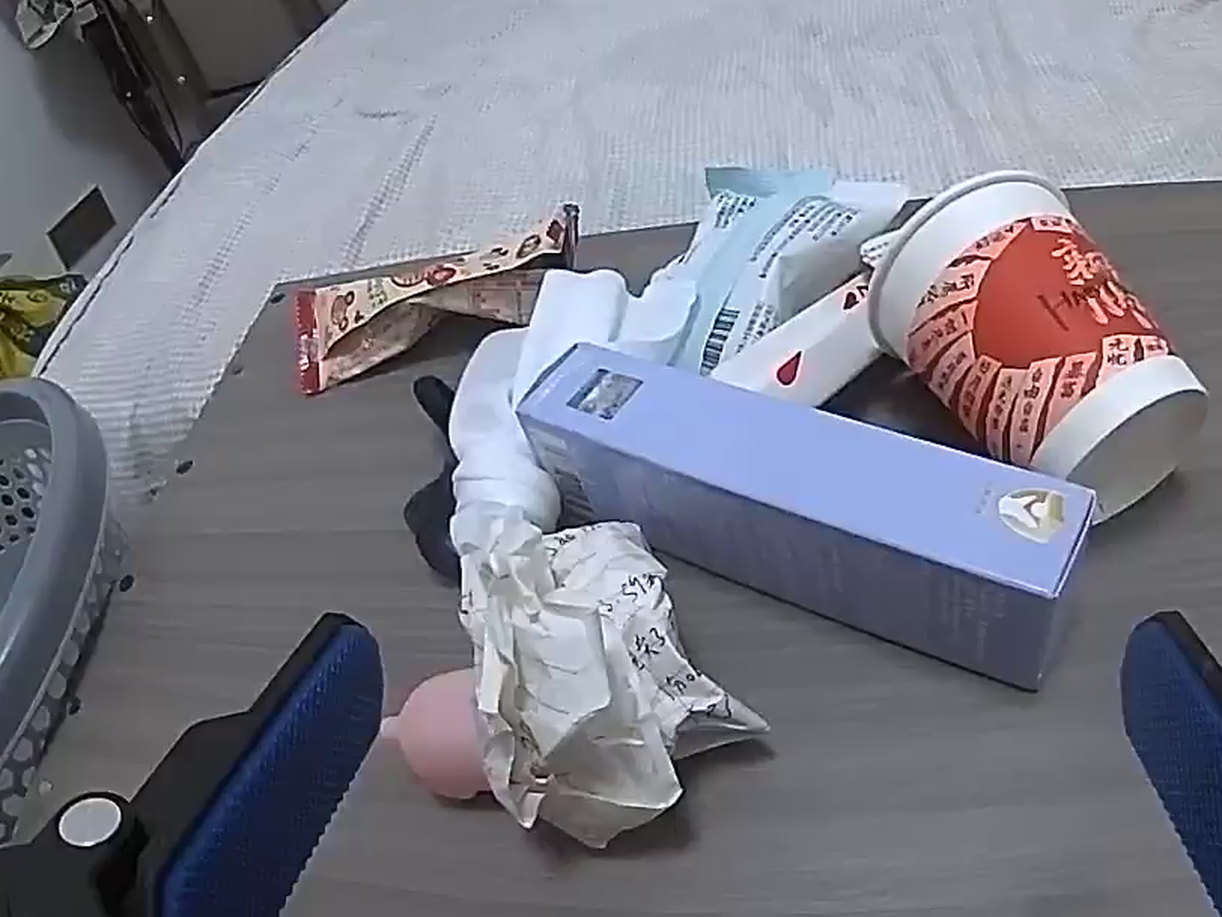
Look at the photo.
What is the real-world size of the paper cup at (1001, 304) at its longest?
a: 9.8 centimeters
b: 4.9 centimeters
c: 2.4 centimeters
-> a
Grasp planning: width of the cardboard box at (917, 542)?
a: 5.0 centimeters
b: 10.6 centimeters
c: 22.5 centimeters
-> a
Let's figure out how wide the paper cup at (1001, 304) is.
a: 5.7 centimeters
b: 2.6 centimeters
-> a
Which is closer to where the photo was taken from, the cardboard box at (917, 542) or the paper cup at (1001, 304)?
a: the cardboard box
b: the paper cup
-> a
